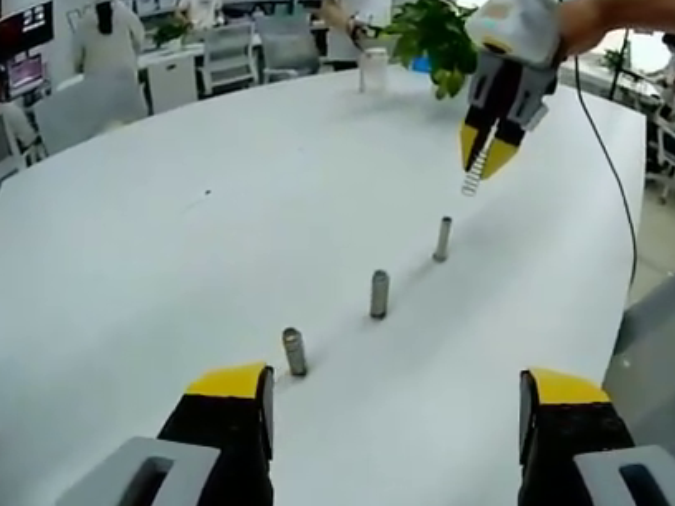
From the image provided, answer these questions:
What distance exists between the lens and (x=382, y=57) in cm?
91.8

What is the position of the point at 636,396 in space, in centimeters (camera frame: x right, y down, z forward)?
(28.8, 16.1, 23.6)

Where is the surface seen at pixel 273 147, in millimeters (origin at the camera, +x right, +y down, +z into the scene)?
(-133, -206, 674)

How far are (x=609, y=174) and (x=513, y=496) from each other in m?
0.713

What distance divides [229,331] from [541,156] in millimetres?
695

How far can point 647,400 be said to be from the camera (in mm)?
216

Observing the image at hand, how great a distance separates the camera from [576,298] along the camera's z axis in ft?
1.098

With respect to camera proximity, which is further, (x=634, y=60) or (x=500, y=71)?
(x=634, y=60)

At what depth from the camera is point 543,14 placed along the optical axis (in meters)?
0.185

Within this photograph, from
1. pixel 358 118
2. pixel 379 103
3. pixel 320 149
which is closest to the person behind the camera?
pixel 320 149

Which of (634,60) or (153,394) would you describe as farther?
(634,60)

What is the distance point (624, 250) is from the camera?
1.280ft

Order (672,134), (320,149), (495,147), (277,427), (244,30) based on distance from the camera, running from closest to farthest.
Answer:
1. (277,427)
2. (495,147)
3. (320,149)
4. (672,134)
5. (244,30)

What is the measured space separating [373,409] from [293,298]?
147 millimetres

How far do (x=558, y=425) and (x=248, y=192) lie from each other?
1.726 feet

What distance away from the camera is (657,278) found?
130.3cm

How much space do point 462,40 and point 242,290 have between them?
2.304ft

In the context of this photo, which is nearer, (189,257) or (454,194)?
(189,257)

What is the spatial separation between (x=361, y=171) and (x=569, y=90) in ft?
5.022

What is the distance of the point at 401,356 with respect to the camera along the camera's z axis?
0.999 feet

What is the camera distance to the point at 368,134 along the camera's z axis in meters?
0.721

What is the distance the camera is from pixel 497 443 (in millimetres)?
227

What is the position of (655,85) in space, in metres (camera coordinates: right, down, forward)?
(2.562, -1.335, 1.708)
